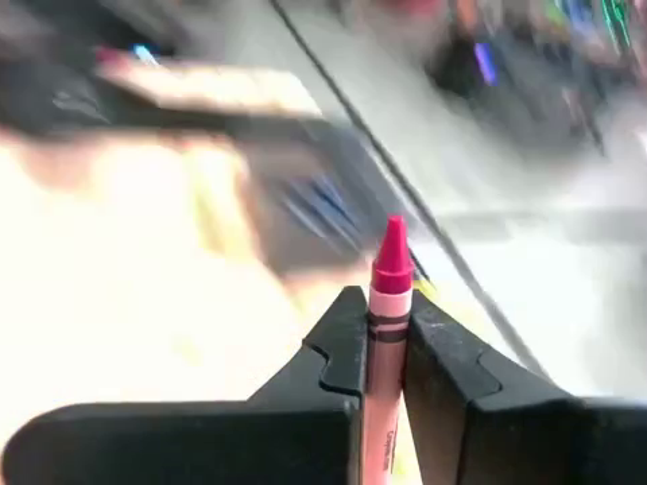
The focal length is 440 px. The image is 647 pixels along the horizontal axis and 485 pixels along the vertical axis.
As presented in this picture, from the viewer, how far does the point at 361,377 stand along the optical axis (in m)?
0.07

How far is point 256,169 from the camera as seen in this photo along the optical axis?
22.26 inches

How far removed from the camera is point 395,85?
348.1cm

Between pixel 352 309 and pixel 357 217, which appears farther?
pixel 357 217

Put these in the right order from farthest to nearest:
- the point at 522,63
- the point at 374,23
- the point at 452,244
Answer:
the point at 374,23 → the point at 522,63 → the point at 452,244

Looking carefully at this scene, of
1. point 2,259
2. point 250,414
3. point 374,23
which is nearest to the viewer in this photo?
point 250,414

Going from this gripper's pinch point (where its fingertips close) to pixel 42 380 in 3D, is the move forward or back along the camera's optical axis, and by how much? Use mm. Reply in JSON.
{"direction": "forward", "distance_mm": 201}

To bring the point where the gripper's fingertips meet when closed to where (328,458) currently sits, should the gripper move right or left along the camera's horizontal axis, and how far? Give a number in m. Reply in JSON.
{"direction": "left", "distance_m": 0.017}

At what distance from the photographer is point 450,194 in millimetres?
2422

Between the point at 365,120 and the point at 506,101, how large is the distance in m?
1.57

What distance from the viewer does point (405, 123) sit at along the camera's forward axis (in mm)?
2976

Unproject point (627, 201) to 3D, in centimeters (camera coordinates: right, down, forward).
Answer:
(229.6, -31.1, 315.0)

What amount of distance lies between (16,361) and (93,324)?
0.173ft

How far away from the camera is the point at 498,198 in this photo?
8.450 ft

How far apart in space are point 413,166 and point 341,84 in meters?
0.98

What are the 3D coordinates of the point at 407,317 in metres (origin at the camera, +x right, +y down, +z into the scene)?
(0.017, 0.015, 0.089)

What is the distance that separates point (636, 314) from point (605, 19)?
239.1cm

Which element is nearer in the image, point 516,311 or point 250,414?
point 250,414

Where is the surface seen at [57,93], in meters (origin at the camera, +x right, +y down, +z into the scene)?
(-0.285, -0.160, 0.486)

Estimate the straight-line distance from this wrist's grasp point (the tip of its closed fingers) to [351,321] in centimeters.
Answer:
2.6

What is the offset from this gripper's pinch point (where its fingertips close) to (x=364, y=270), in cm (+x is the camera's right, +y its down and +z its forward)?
(2.9, 1.2, 37.7)

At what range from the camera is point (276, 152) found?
1.988 ft

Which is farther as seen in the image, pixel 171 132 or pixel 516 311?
pixel 516 311

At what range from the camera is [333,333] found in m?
0.08

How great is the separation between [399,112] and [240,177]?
2754 mm

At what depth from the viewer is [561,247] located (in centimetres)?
239.0

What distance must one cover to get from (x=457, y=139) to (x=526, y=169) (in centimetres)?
54.4
